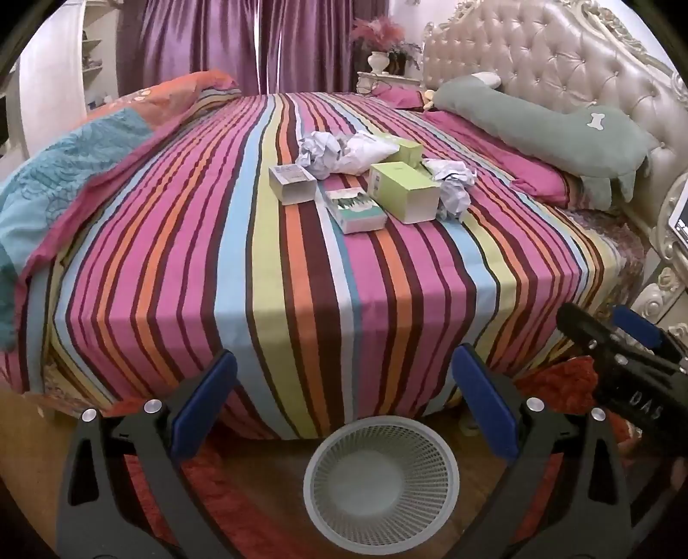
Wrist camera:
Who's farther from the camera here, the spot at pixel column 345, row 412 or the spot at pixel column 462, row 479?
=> The spot at pixel column 462, row 479
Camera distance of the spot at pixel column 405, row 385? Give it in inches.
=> 13.1 inches
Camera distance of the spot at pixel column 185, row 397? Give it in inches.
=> 2.6 inches
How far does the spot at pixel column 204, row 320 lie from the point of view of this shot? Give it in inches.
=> 8.8 inches
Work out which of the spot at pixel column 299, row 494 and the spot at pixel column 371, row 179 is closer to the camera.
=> The spot at pixel column 371, row 179
